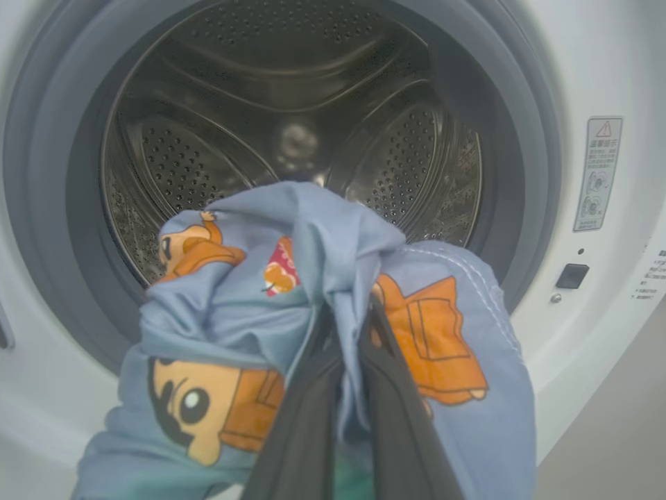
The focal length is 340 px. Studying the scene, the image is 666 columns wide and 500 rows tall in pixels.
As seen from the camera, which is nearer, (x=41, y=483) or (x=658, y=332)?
(x=41, y=483)

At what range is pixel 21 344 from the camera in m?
0.21

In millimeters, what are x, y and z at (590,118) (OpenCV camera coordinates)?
(159, -82, 195)

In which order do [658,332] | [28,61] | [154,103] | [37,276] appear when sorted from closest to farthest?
[28,61], [37,276], [154,103], [658,332]

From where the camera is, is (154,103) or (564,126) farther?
(154,103)

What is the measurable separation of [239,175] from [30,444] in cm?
39.4

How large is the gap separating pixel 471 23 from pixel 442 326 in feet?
0.51

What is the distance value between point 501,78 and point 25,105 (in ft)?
0.76

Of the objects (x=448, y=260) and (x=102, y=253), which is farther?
(x=102, y=253)

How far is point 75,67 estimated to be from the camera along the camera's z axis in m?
0.15

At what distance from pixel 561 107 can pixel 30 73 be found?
0.886 feet

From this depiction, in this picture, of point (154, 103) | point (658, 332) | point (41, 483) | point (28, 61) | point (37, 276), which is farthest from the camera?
point (658, 332)

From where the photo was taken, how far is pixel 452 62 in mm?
191

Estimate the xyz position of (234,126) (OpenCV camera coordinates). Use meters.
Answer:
(-0.139, -0.175, 0.502)

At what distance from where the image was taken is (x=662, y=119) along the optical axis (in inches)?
7.46

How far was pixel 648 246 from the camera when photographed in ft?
0.74

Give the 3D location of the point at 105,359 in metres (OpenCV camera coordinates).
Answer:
(-0.150, 0.073, 0.229)

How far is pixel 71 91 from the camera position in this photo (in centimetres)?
15.9

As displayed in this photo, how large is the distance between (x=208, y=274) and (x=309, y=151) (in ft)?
1.49

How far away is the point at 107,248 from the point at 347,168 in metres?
0.37

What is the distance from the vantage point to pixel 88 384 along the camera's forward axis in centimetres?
23.7

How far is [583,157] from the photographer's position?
20.7cm

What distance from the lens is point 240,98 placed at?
1.583 ft
